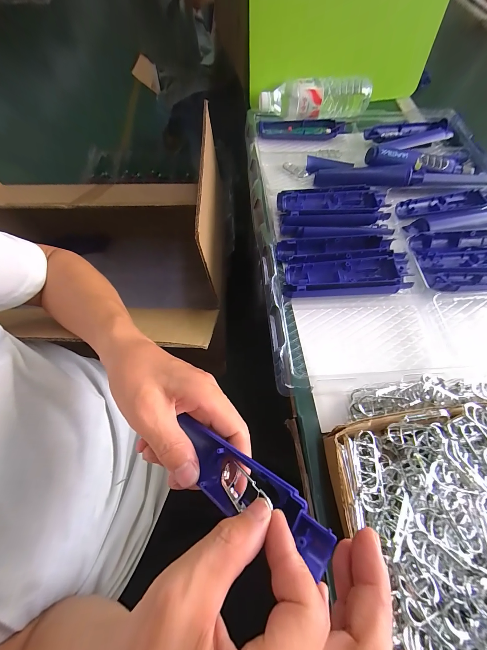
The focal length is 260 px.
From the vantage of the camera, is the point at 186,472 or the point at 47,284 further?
the point at 47,284

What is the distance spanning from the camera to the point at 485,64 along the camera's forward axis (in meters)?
0.860

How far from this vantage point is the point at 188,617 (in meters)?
0.115

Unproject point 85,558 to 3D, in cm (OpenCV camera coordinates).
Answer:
(-16.3, 24.2, 27.0)

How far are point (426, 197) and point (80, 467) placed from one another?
0.634m

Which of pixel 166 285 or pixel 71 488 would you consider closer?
pixel 71 488

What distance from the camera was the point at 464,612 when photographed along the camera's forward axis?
0.690 ft

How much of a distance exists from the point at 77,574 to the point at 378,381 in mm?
376

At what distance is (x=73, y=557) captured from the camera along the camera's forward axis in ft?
0.853

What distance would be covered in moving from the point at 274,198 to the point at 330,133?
0.244 metres

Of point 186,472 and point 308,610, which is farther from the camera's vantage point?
point 186,472

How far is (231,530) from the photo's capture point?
0.142 m

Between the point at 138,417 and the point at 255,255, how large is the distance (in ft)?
2.804

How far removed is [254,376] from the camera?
1.146 meters

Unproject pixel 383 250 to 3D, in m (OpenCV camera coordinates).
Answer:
(0.203, -0.107, 0.379)

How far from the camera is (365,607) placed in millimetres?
130

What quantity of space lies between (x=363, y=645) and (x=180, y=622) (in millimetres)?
84

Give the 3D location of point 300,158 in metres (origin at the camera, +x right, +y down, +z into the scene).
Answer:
(0.107, -0.311, 0.487)

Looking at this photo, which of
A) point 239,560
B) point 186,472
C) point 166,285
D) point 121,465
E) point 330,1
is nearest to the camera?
point 239,560

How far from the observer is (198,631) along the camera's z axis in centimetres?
11.4

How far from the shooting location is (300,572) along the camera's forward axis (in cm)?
12.9

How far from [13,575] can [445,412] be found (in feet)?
1.392

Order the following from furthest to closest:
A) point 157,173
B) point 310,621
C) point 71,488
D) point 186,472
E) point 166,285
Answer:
point 157,173
point 166,285
point 71,488
point 186,472
point 310,621
